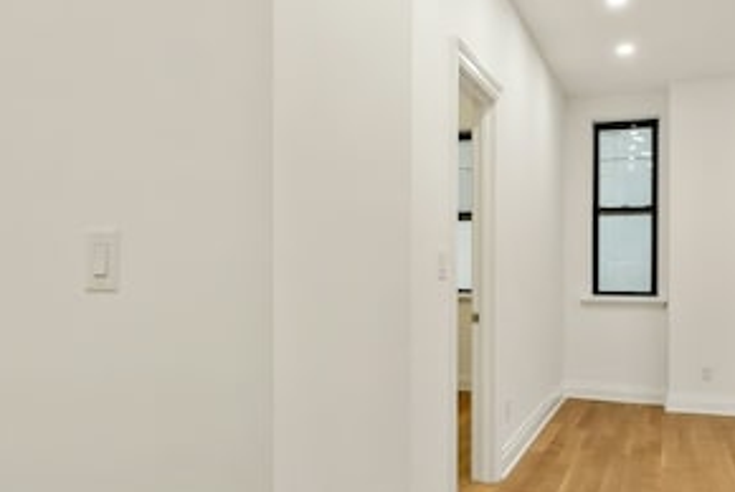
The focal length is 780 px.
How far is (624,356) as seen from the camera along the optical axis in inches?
292

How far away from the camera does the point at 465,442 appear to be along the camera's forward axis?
5.23m

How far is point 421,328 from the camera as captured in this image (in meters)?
3.08

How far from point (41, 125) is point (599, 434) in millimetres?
5128

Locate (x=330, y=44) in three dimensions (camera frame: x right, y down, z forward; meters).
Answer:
(-0.08, -0.43, 1.67)

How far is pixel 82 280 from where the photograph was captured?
60.4 inches

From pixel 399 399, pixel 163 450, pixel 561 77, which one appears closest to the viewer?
pixel 163 450

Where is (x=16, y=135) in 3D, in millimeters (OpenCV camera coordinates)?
(-751, -234, 1620)

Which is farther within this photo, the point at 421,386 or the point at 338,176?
the point at 421,386

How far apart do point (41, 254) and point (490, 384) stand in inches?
126

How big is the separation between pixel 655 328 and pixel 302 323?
649 cm

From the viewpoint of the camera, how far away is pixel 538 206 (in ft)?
19.3

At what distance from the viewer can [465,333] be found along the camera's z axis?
7.59 metres

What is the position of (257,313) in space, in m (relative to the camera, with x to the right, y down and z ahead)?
(-0.20, 0.12, 1.37)

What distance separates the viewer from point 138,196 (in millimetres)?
1481

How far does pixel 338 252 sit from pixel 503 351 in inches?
119

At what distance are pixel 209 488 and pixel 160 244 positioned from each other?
46 centimetres

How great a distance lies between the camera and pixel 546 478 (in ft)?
15.0

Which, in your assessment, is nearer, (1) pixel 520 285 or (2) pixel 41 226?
(2) pixel 41 226

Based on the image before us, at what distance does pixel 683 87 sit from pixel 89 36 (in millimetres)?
6507

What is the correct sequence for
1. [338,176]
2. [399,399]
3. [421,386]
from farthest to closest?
[421,386] → [399,399] → [338,176]

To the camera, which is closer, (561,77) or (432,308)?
(432,308)

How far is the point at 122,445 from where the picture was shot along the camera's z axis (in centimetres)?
149
